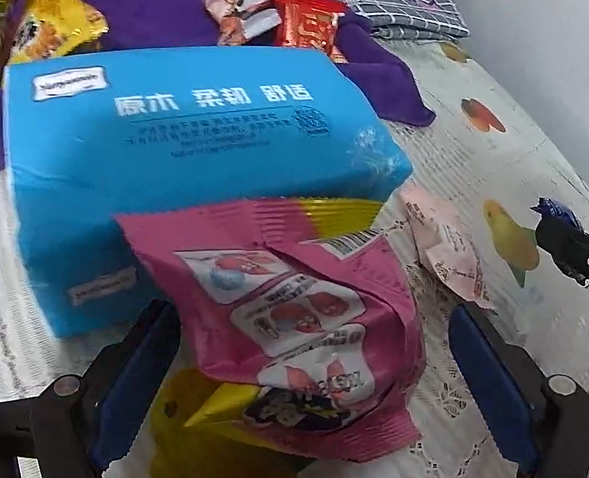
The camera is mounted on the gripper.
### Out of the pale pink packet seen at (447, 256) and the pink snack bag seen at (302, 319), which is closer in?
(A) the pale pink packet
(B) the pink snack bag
(B)

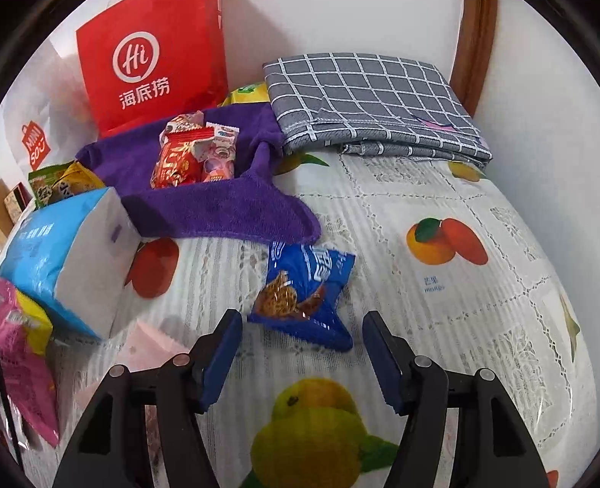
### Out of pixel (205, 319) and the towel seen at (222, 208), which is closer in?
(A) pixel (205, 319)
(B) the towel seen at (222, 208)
(A)

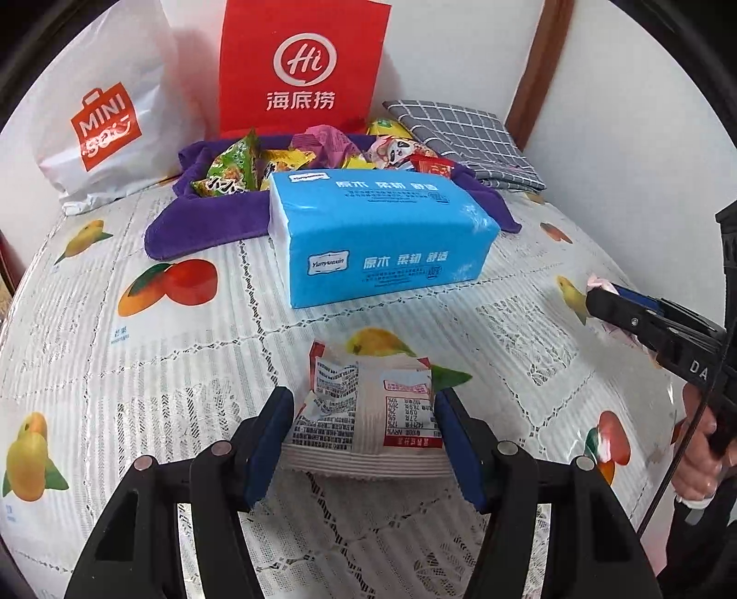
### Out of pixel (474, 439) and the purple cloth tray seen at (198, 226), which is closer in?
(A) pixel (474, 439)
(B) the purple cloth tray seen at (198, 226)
(A)

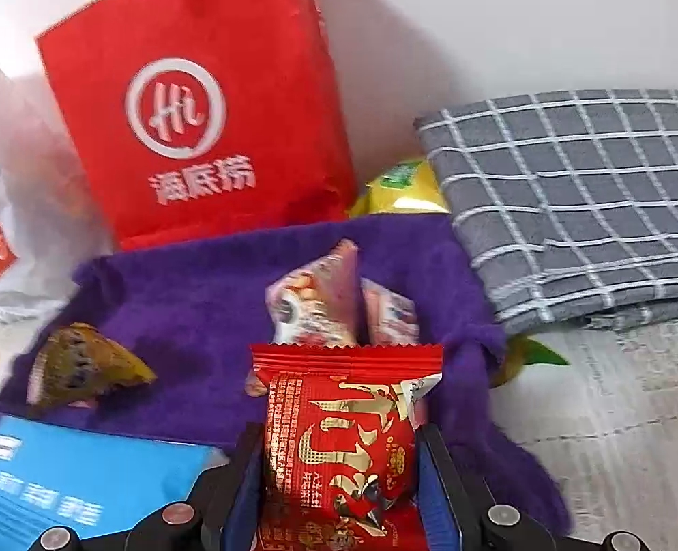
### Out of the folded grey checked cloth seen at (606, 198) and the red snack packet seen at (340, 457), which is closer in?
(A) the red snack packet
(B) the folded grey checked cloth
(A)

